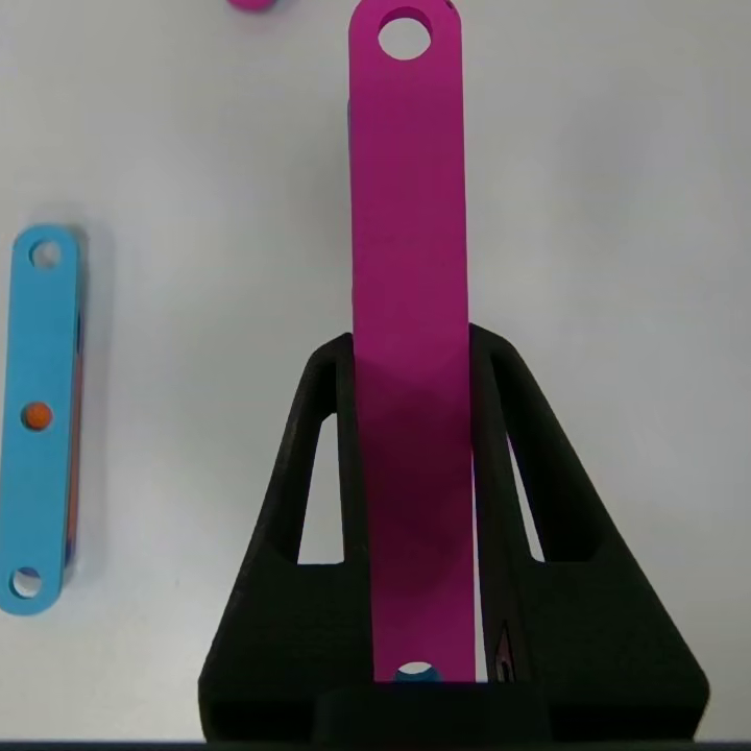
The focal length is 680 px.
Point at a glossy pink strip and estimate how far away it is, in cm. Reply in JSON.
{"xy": [407, 261], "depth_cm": 12.4}
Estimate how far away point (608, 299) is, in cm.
23.7
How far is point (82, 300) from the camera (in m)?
0.223
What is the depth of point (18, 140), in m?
0.224
